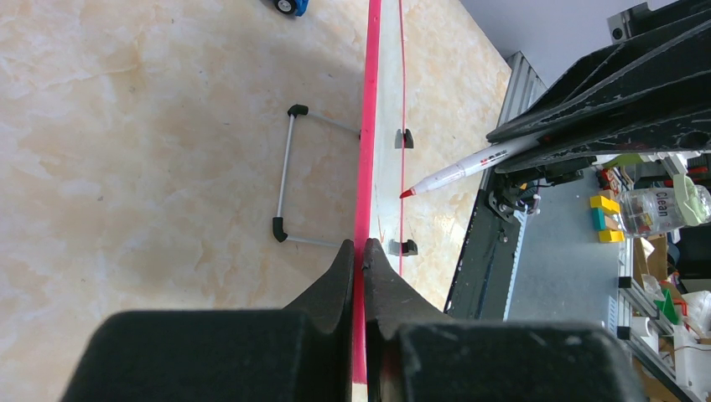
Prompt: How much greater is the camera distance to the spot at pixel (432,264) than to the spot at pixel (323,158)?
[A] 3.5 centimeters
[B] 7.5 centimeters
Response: [B]

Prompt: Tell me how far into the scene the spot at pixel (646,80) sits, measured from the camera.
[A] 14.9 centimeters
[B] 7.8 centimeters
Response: [A]

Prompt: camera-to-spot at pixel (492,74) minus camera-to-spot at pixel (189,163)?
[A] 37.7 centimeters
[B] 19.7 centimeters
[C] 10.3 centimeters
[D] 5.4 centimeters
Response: [A]

